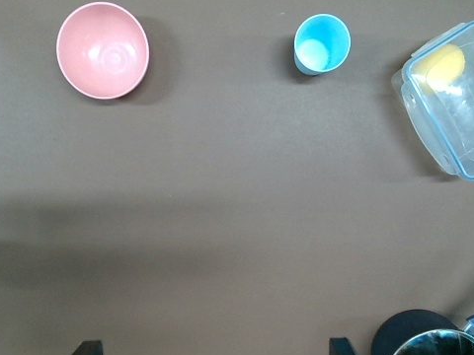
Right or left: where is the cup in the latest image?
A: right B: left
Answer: A
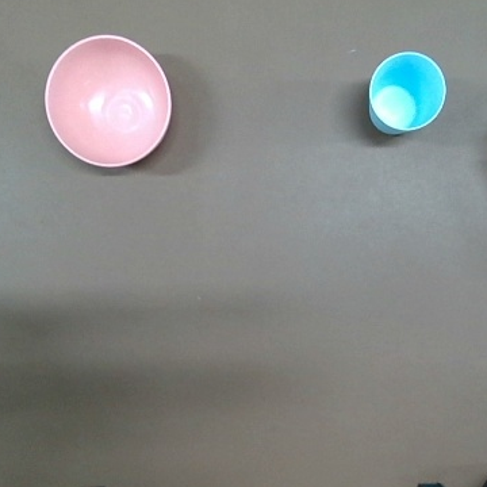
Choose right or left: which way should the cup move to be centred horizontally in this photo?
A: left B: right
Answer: A
